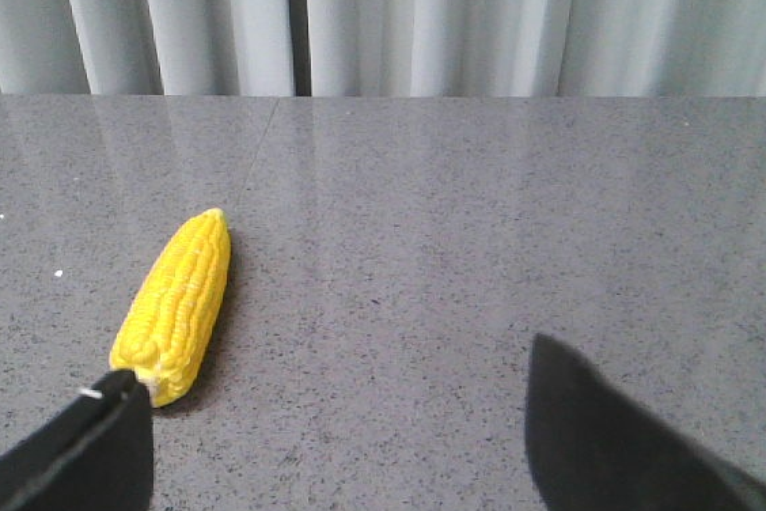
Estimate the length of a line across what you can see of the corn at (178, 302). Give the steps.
Actual size: about 4.6 cm
Opposite edges: (143, 285), (214, 321)
Size in the image = sqrt((214 - 143)^2 + (321 - 285)^2) = 80 px
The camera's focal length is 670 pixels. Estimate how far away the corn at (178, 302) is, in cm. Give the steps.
Distance = focal length * actual size / size in the image = 670 * 4.6 / 80 = 38.5 cm
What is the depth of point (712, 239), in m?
0.495
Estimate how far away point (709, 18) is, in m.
0.694
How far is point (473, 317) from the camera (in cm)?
43.3
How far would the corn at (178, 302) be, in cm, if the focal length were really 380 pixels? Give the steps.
Distance = focal length * actual size / size in the image = 380 * 4.6 / 80 = 21.8 cm
